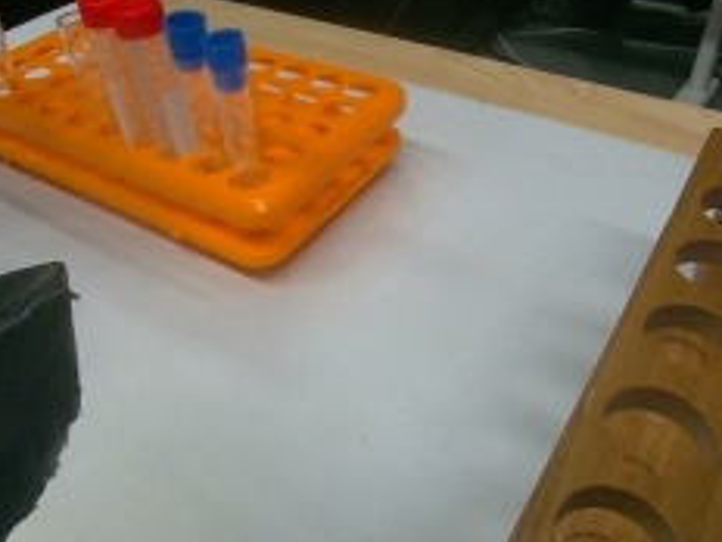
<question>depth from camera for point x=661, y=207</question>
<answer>approximately 13in</answer>
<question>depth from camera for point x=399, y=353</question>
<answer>approximately 11in</answer>
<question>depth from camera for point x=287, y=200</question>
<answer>approximately 11in</answer>
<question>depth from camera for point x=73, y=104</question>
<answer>approximately 14in</answer>
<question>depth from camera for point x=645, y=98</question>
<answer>approximately 18in</answer>
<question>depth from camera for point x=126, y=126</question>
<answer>approximately 12in</answer>
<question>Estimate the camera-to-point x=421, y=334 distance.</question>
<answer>approximately 11in</answer>
